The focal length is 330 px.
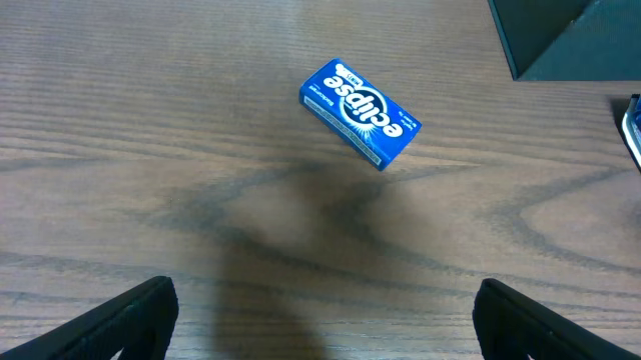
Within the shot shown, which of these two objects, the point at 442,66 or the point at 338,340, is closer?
the point at 338,340

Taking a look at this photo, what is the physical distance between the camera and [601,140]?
0.244 meters

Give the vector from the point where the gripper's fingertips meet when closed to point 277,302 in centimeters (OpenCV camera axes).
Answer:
(-2.5, 3.6, 9.1)

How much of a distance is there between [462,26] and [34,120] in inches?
12.97

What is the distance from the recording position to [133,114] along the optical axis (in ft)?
0.728

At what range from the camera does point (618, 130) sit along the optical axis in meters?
0.248

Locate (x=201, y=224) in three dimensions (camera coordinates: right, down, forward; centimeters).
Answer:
(-7.4, 2.7, 19.9)

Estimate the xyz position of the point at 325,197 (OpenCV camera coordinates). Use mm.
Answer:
(1, 11, 211)

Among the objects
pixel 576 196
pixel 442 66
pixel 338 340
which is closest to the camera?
pixel 338 340

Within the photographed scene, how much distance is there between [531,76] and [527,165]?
7.7 centimetres

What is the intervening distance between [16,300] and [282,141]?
175 mm

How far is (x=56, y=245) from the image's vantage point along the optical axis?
0.189m

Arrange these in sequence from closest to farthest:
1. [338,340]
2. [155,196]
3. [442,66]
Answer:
[338,340]
[155,196]
[442,66]

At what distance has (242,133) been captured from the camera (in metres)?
0.223

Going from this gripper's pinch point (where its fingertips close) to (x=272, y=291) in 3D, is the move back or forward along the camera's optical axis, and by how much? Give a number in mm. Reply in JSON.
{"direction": "forward", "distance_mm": 93}

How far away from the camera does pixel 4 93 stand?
0.724 ft

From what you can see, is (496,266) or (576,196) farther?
(576,196)

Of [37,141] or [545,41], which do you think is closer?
[37,141]

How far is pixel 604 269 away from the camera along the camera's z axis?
208 mm

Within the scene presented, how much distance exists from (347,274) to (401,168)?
0.080m

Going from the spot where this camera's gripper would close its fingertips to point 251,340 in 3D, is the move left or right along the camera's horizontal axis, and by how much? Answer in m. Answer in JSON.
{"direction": "left", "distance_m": 0.038}

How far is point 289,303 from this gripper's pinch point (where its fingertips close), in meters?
0.101

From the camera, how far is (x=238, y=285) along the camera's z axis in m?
0.188

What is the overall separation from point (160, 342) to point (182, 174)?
137 mm

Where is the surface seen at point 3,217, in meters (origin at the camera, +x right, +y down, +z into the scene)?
(-0.190, 0.022, 0.192)

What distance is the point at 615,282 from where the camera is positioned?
20.6 cm

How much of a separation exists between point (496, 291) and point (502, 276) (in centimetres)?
14.1
